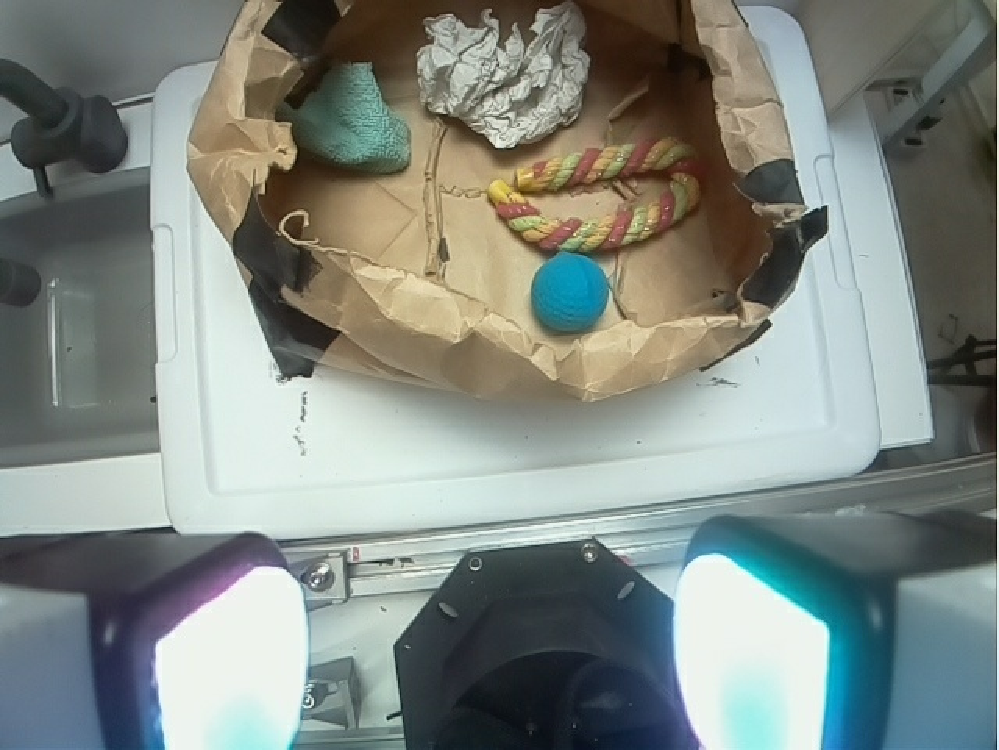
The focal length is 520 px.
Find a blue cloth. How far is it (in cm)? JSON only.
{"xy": [345, 124], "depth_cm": 27.7}
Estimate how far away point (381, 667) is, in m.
0.28
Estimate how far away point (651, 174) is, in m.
0.29
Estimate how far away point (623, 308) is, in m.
0.29
